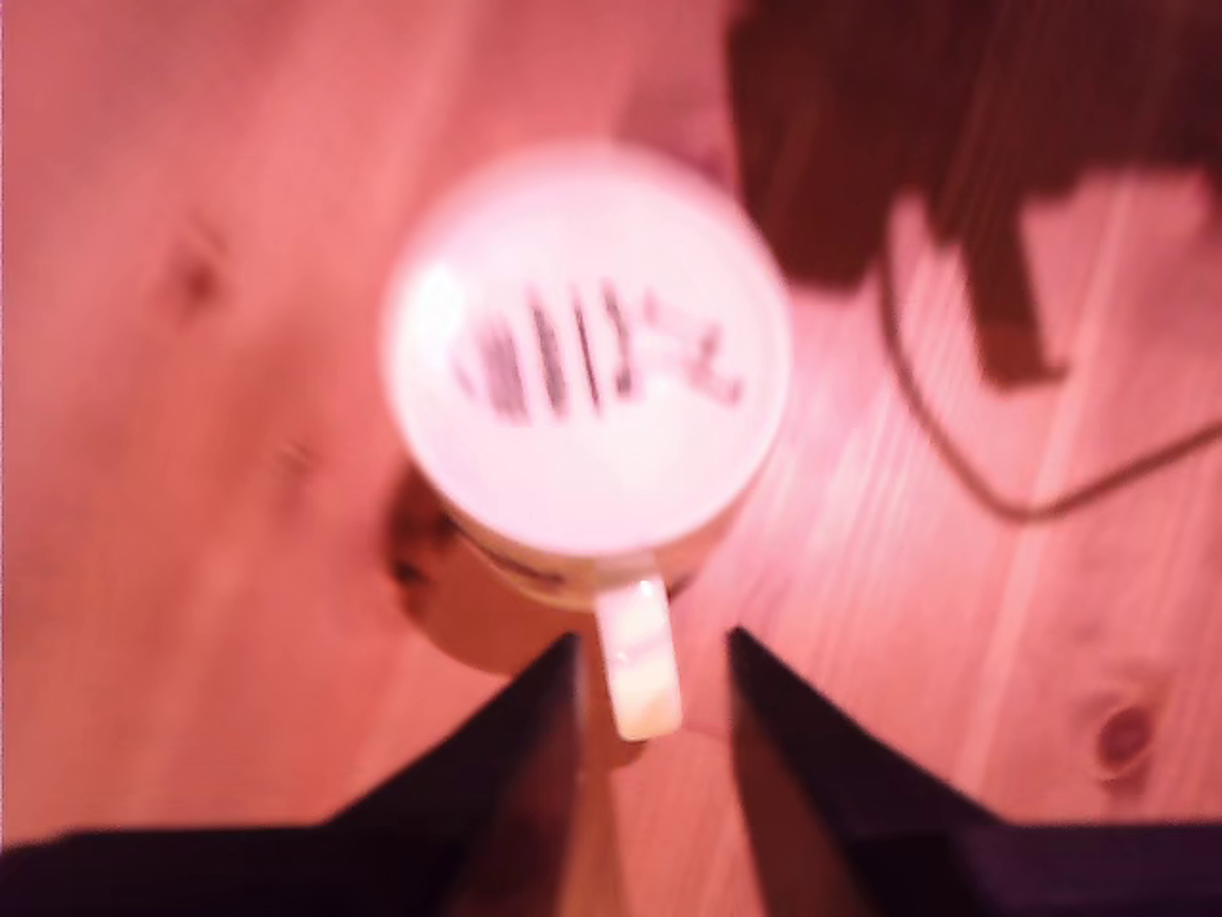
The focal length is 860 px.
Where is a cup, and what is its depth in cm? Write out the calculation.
Pixel: (587, 348)
Endpoints: (382, 360), (751, 483)
Span in the image = √((751 - 382)² + (483 - 360)²) = 389 px
Real span ≈ 7.0 cm
Depth = focal length · real span / span in the image = 860 · 7.0 / 389 = 15.5 cm
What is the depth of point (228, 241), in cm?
24.0
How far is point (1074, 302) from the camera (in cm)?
24.5
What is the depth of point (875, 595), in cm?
22.9
